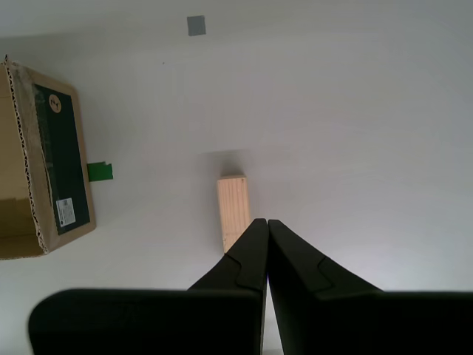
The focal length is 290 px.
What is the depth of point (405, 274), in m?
0.422
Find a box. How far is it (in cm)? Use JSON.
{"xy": [46, 208], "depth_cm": 29.9}
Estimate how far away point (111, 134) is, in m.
0.399
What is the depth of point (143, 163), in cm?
40.3
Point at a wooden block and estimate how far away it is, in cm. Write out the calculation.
Position in the image: (233, 203)
Edges: (220, 215), (249, 212)
Size in pixels = √((249 - 220)² + (215 - 212)²) = 29 px
Real size ≈ 3.5 cm
Depth = focal length × real size / size in pixels = 290 × 3.5 / 29 = 35.0 cm
